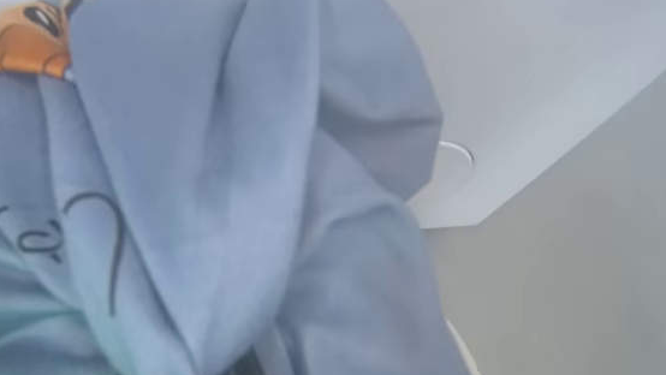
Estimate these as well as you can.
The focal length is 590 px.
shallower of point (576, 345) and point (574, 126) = Point (574, 126).
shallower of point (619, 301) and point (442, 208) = Point (442, 208).
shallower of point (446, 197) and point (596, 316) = Point (446, 197).
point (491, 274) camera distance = 45.7 cm.
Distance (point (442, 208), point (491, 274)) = 7.6 cm.
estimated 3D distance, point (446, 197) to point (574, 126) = 8.4 cm.
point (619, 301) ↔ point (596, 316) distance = 2.8 cm.
